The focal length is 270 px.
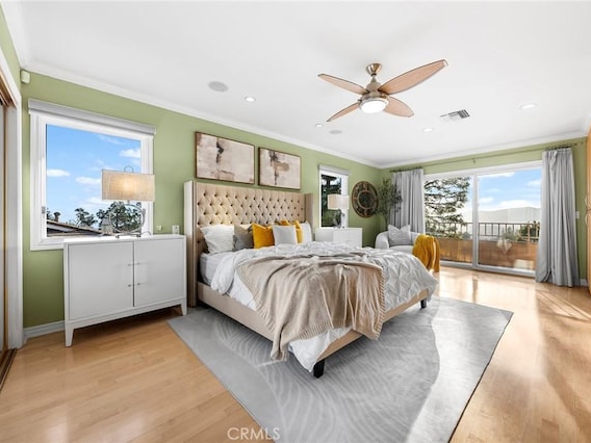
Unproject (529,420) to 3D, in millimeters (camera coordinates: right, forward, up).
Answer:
(1277, 1433, -1088)

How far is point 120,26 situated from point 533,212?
653cm

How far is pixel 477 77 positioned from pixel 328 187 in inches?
129

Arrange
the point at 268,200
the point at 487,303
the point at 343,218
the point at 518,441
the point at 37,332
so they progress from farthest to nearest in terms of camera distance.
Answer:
the point at 343,218 > the point at 268,200 > the point at 487,303 > the point at 37,332 > the point at 518,441

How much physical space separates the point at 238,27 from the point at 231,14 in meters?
0.13

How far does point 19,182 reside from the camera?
7.40 feet

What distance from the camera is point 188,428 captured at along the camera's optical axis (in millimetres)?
1406

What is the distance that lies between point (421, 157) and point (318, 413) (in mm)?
5819

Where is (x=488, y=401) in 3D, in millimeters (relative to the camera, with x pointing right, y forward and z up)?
(1165, 1586, -1089)

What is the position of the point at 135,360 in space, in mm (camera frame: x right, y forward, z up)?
(-1241, 2084, -1083)

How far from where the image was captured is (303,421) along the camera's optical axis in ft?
4.72

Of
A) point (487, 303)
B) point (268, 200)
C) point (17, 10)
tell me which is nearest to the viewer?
point (17, 10)

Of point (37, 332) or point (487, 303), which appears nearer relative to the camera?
point (37, 332)

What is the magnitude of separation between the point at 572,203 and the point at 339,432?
5.38 metres

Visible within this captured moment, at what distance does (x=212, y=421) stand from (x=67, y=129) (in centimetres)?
311

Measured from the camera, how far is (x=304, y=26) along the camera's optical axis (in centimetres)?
201

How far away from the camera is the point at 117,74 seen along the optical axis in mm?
2704

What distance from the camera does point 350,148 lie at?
17.6 ft

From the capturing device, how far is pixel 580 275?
425 cm

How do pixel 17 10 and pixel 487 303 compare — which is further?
pixel 487 303

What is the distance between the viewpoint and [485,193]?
534cm

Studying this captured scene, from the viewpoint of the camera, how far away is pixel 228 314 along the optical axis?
266 centimetres
